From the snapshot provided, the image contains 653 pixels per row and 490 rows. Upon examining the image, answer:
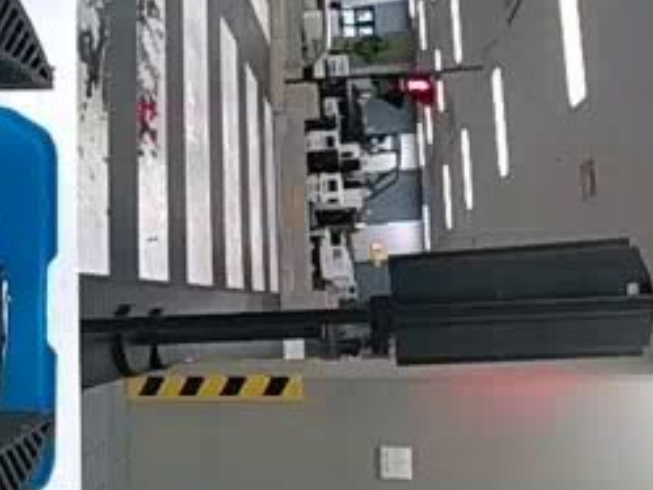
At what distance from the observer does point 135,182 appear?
2709 mm

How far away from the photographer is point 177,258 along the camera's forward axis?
3.242m

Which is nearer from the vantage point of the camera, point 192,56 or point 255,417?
point 255,417

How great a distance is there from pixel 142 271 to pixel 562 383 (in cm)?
191.2

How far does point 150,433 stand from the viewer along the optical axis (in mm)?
2435

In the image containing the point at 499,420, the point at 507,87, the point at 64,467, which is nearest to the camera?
the point at 64,467

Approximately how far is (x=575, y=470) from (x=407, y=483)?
2.092 ft

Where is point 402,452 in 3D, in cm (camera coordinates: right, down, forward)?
(30.0, 84.3, 235.9)

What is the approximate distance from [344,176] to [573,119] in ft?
13.651

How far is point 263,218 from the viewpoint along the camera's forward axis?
5.986m

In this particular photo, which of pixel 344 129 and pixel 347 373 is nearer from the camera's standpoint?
pixel 347 373

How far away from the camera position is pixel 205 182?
3940 mm

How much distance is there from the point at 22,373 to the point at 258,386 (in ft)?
6.615

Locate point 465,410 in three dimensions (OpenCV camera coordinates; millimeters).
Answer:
(548, 664, 2360)

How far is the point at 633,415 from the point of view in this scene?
2309 millimetres

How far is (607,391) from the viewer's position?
91.55 inches

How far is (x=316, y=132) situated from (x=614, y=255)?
21.913 feet

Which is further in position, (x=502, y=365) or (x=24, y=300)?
(x=502, y=365)

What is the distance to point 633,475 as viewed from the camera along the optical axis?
2288mm

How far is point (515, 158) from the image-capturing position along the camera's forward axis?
6230 mm

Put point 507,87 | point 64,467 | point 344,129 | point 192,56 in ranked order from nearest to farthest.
point 64,467 < point 192,56 < point 507,87 < point 344,129

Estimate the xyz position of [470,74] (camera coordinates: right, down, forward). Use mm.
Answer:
(1769, -2134, 7358)

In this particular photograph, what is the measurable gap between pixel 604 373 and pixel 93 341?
2.048 meters
